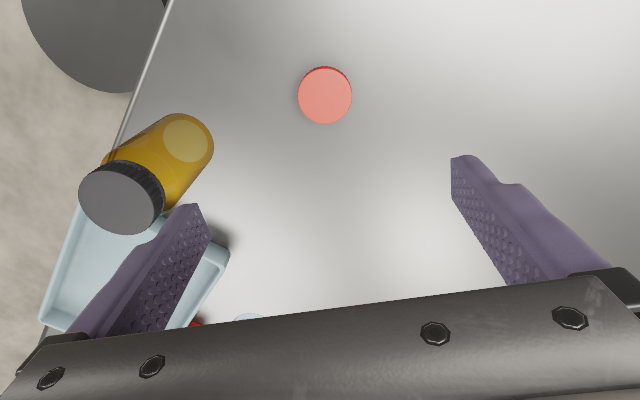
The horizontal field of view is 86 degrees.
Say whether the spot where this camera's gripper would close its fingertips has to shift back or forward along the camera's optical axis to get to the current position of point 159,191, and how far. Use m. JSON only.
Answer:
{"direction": "forward", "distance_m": 0.113}

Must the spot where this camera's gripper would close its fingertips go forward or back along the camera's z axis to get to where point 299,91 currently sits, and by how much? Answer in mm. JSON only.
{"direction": "forward", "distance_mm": 182}

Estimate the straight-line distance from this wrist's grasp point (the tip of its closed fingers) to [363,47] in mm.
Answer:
233

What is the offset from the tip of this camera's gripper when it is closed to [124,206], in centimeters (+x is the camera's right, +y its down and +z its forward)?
(-14.7, 0.5, 10.3)

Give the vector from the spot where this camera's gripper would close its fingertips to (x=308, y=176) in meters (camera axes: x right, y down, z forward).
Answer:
(-0.014, -0.027, 0.244)

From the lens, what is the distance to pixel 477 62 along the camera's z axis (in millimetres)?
333

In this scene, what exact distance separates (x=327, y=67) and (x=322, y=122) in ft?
0.173

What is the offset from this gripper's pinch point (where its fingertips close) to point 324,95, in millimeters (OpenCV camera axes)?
(3, -103, 183)

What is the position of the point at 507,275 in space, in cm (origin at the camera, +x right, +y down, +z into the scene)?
(5.6, 2.2, 10.1)

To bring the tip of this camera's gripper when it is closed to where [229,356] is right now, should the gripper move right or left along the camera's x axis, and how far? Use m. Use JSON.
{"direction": "left", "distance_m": 0.017}

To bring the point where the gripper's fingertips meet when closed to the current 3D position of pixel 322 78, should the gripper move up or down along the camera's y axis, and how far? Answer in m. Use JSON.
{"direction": "up", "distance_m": 0.117}

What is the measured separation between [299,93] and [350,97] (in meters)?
0.050

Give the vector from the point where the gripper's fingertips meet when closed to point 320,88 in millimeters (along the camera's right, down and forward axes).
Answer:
(-1, -108, 180)

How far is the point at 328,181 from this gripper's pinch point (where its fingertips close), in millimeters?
248

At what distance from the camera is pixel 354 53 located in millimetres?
332

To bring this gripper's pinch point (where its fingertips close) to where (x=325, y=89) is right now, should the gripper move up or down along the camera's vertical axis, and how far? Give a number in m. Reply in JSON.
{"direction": "up", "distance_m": 0.108}

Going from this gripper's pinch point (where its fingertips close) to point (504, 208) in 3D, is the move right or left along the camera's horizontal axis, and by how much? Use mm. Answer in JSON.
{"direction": "right", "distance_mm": 55}

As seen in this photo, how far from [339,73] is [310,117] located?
5.1 cm

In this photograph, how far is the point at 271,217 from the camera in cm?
42.5

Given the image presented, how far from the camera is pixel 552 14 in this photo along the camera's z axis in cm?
31.2
